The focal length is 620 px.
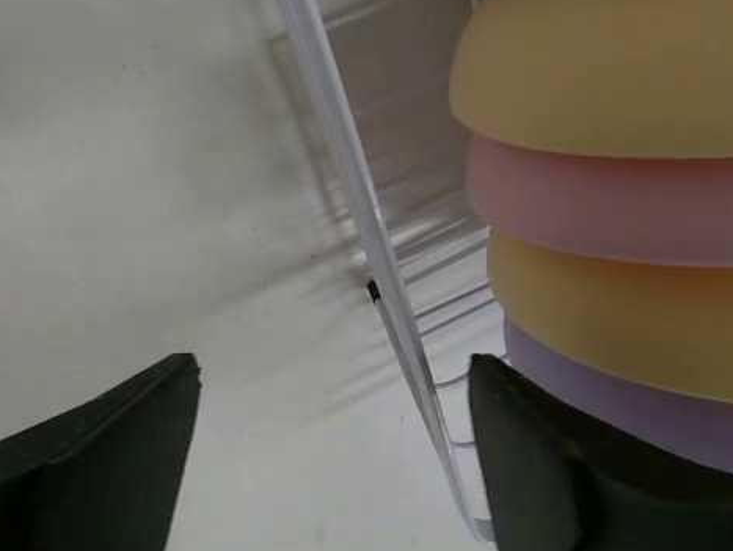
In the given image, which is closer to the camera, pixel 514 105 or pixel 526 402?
pixel 526 402

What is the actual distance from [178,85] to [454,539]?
0.309 meters

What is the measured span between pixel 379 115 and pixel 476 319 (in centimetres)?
11.5

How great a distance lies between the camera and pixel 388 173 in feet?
0.813

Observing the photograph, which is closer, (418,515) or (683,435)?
(683,435)

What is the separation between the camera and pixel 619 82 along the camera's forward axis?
0.361ft

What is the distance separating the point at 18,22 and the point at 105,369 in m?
0.128

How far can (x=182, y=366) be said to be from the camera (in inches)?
5.34

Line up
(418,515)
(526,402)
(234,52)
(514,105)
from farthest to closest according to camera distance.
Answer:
(418,515), (234,52), (514,105), (526,402)

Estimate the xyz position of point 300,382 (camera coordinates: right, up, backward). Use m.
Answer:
(-0.030, -0.049, -0.279)

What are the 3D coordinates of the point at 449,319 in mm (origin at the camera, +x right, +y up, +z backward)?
(39, -21, -293)

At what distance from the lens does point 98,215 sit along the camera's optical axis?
0.701 ft

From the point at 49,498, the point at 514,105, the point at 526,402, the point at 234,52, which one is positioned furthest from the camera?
the point at 234,52

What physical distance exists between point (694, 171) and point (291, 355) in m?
0.194

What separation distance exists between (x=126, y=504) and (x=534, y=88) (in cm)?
10.8

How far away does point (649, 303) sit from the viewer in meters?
0.129

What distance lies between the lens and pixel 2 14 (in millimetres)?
178

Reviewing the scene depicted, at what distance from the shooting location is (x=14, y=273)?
0.212 meters

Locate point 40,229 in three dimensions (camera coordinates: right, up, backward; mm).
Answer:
(-112, 16, -208)

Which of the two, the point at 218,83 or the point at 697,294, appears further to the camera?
the point at 218,83

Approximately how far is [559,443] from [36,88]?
18.5 centimetres

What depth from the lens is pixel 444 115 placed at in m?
0.244

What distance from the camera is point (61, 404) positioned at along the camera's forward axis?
0.790ft
